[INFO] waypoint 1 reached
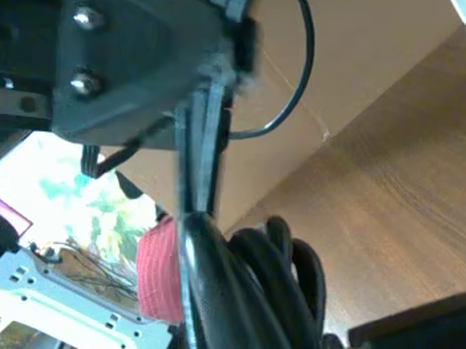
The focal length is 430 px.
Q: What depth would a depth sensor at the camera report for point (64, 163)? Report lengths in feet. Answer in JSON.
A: {"estimate_ft": 9}
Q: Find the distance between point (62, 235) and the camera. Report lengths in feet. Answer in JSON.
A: {"estimate_ft": 9}
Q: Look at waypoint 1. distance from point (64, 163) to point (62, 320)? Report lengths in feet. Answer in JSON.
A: {"estimate_ft": 7}
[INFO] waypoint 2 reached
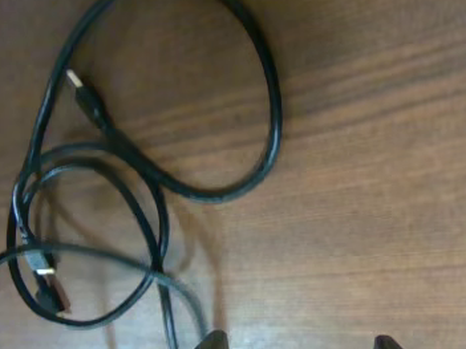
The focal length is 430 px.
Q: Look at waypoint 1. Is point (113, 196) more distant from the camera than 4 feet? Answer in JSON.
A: {"estimate": true}
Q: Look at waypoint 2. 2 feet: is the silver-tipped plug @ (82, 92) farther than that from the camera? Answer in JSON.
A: {"estimate": false}
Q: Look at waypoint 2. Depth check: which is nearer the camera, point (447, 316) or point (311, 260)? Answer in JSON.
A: {"estimate": "point (447, 316)"}
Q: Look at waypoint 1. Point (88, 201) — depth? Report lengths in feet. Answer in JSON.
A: {"estimate_ft": 9}
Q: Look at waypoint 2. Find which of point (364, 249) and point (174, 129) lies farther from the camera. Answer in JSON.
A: {"estimate": "point (174, 129)"}
